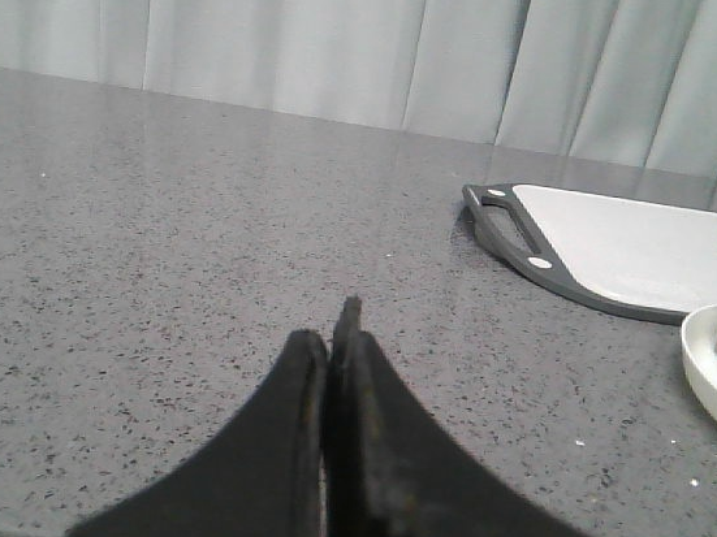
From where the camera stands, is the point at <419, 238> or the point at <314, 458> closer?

The point at <314, 458>.

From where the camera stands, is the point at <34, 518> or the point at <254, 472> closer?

The point at <254, 472>.

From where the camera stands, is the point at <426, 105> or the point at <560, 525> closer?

The point at <560, 525>.

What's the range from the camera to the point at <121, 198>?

43.8 cm.

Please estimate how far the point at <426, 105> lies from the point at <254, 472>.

73.1 cm.

